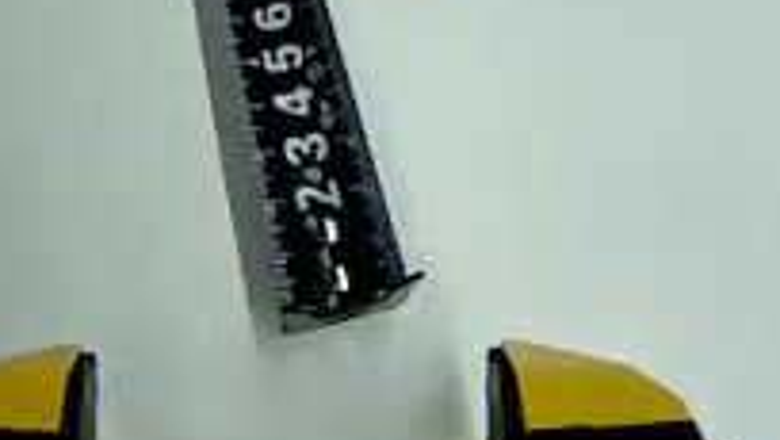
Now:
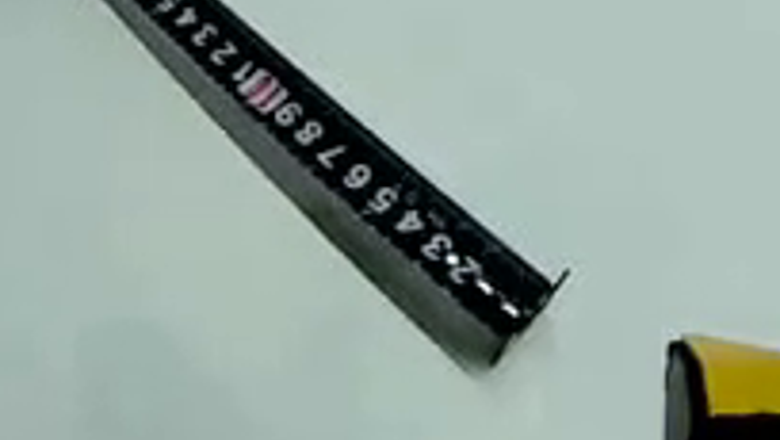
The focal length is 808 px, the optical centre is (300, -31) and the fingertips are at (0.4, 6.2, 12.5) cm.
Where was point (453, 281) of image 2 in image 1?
[294, 202]
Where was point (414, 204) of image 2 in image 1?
[313, 82]
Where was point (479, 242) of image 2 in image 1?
[356, 173]
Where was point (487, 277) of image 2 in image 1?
[339, 220]
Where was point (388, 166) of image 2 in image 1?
[311, 22]
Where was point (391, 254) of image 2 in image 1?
[244, 133]
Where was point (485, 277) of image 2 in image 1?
[336, 218]
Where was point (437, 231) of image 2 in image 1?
[318, 129]
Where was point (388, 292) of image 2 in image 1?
[225, 173]
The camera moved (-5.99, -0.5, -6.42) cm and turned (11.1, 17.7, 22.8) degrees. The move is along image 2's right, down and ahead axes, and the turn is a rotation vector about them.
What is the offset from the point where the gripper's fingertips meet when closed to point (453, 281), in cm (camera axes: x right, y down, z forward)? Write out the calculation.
Match in image 1: (294, 202)
Lens distortion: large, but it has little effect on this depth
With the camera's turn undone = (294, 202) rotated by (-11.1, -17.7, -22.8) degrees = (169, 427)
Disparity in x = 169 - 453 = -284 px
Pixels from centre = 169 - 300 = -131 px
Depth = (focal length * move right - pixels from centre * move ahead) / disparity = (808 * (-5.99) - (-131) * (-6.42)) / (-284) = (-4839.92 - 841.02) / (-284) = -5680.94 / (-284) = 20.0 cm
Right of the camera: about 4.0 cm
Down from the camera: about 8.2 cm
Offset = (right, down, depth) - fingertips = (4.0, 8.2, 20.0) - (0.4, 6.2, 12.5) = (3.6, 2.0, 7.5) cm
Between the fingers? no
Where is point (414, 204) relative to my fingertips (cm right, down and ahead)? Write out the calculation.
Match in image 1: (313, 82)
Lens distortion: small
With the camera's turn undone = (313, 82) rotated by (-11.1, -17.7, -22.8) degrees = (138, 289)
Disparity in x = 138 - 414 = -276 px
Pixels from centre = 138 - 300 = -162 px
Depth = (focal length * move right - pixels from centre * move ahead) / disparity = (808 * (-5.99) - (-162) * (-6.42)) / (-276) = (-4839.92 - 1040.04) / (-276) = -5879.96 / (-276) = 21.3 cm
Right of the camera: about 3.1 cm
Down from the camera: about 6.4 cm
Offset = (right, down, depth) - fingertips = (3.1, 6.4, 21.3) - (0.4, 6.2, 12.5) = (2.7, 0.2, 8.8) cm
Between the fingers? no
